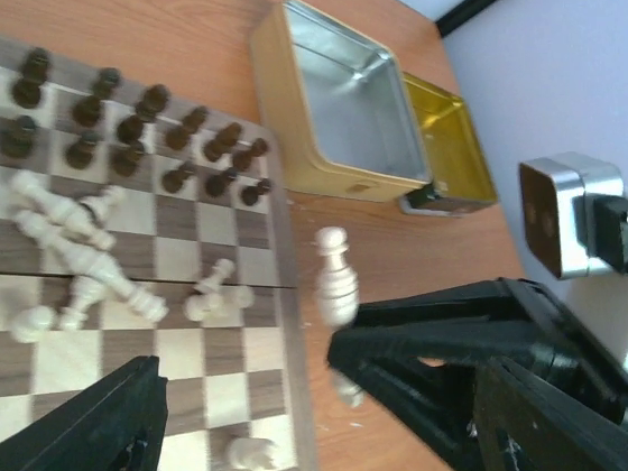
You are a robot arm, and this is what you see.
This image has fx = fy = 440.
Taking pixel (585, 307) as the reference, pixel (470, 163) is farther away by 46 cm.
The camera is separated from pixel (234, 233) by 32 cm.
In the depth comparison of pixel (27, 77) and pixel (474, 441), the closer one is pixel (474, 441).
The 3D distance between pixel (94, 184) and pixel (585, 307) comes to 26 cm.
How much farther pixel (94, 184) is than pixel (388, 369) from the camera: 8 cm.
